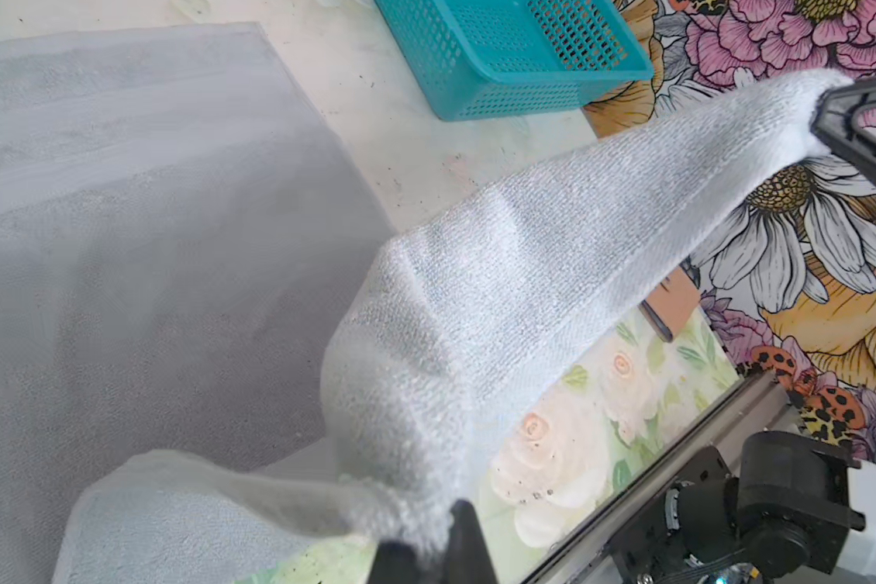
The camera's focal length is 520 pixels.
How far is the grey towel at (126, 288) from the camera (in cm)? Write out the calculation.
True size ~ 38.5 cm
Edges: (21, 41), (248, 573)
Size in pixels = sqrt((248 - 21)**2 + (573 - 41)**2) = 578 px
Distance from the camera = focal length * true size / size in pixels = 520 * 38.5 / 578 = 34.6 cm
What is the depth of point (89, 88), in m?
0.400
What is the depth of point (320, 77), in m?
0.532
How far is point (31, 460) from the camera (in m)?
0.286
